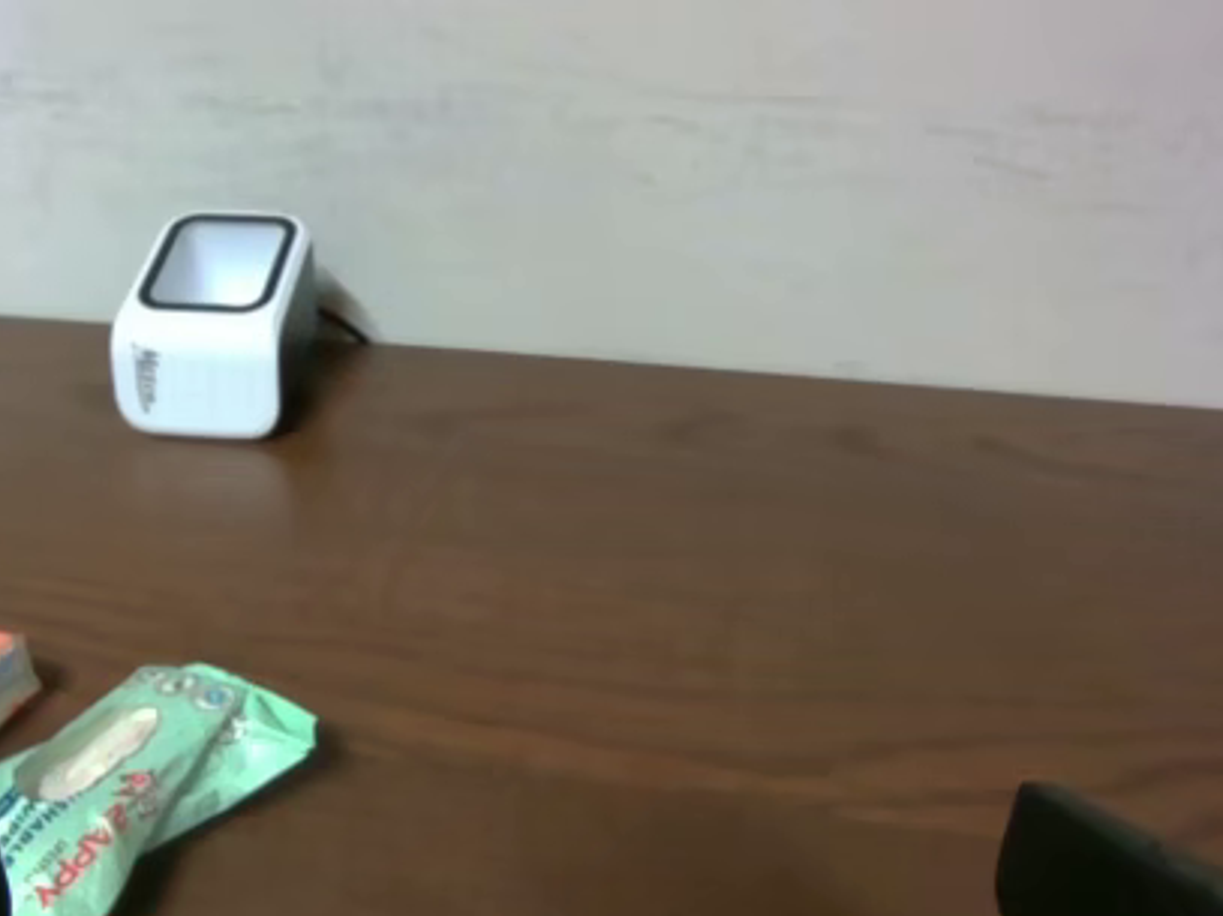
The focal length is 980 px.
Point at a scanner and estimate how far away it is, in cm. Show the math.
Position in the image: (211, 325)
Edge pixels: (112, 325), (314, 325)
Apparent size = 314 − 112 = 202 px
Real size ≈ 10.1 cm
Distance from the camera = focal length × real size / apparent size = 980 × 10.1 / 202 = 49.0 cm
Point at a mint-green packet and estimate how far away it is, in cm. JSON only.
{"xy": [88, 812], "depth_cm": 26.2}
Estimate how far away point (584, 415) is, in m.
0.533
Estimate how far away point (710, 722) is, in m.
0.336
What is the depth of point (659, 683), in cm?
35.2
